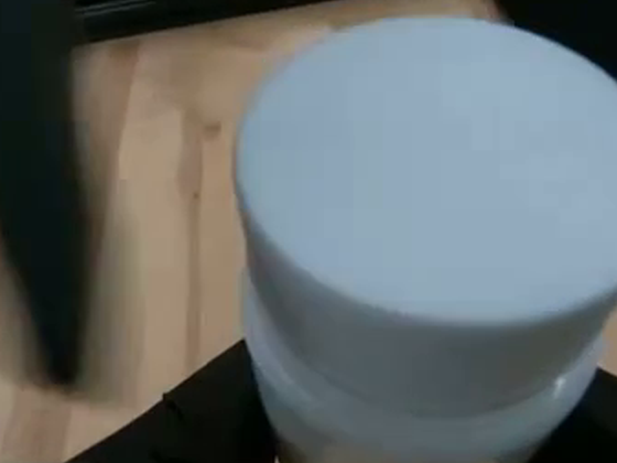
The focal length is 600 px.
### From point (x=158, y=297), how far is point (x=112, y=180), in cm? No need to be exact. Format: JSON
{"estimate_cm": 10}

### From point (x=200, y=207), how far is point (x=509, y=368), in cm? No need to be exact. Format: JSON
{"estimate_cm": 25}

### From point (x=597, y=383), how far is point (x=138, y=258), in cm? No need to be exact. Format: JSON
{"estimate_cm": 23}

### Estimate depth: point (x=138, y=258). In cm, please. No need to be exact. Format: JSON
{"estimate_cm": 27}

### From where this photo was taken, how far away is point (x=134, y=46), in cm? No need to be exact. Format: JSON
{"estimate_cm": 44}

